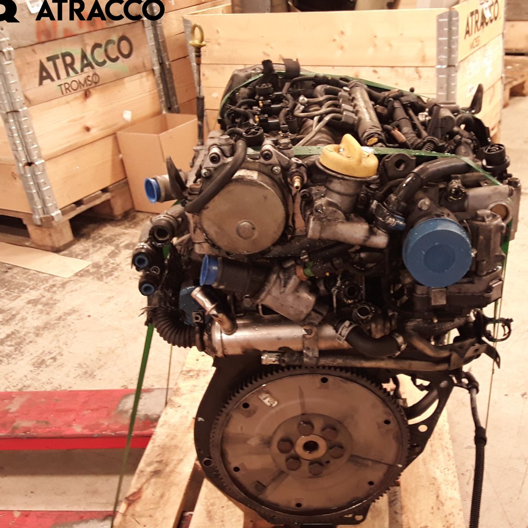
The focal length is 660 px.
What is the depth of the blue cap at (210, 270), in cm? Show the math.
Edges: (212, 255), (207, 285)
Real span ≈ 3.8 cm
Apparent span = √((212 - 207)² + (285 - 255)²) = 30 px
Distance = focal length × real span / apparent span = 660 × 3.8 / 30 = 83.6 cm
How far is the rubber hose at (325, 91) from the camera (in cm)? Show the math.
Edges: (313, 90), (341, 90)
Real span ≈ 4.4 cm
Apparent span = 341 - 313 = 28 px
Distance = focal length × real span / apparent span = 660 × 4.4 / 28 = 103.7 cm
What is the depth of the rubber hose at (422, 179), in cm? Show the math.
Edges: (386, 207), (461, 158)
Real span ≈ 10.7 cm
Apparent span = √((461 - 386)² + (207 - 158)²) = 90 px
Distance = focal length × real span / apparent span = 660 × 10.7 / 90 = 78.5 cm
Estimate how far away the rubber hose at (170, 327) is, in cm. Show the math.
Edges: (155, 307), (192, 347)
Real span ≈ 7.1 cm
Apparent span = √((192 - 155)² + (347 - 307)²) = 54 px
Distance = focal length × real span / apparent span = 660 × 7.1 / 54 = 86.8 cm
